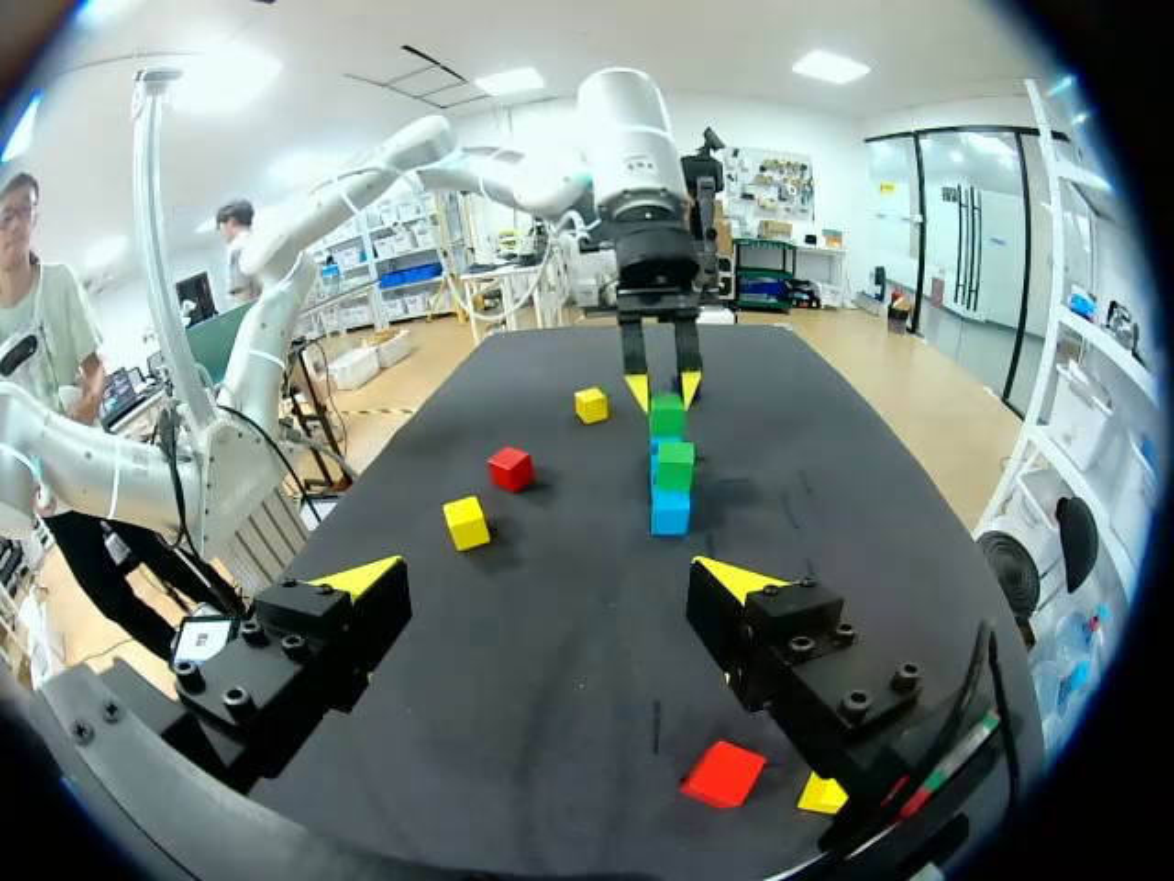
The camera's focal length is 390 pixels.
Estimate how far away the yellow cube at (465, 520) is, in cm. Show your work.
Physical span ≈ 4.2 cm
Opposite edges: (459, 499), (474, 546)
Apparent span = √((474 − 459)² + (546 − 499)²) = 49 px
Distance from the camera = focal length × physical span ÷ apparent span = 390 × 4.2 ÷ 49 = 33.4 cm
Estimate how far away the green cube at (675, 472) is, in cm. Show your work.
Physical span ≈ 3.9 cm
Opposite edges: (675, 443), (675, 490)
Apparent span = 490 − 443 = 47 px
Distance from the camera = focal length × physical span ÷ apparent span = 390 × 3.9 ÷ 47 = 32.4 cm
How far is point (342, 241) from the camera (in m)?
4.13
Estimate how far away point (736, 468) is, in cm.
36.9
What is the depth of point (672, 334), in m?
0.74
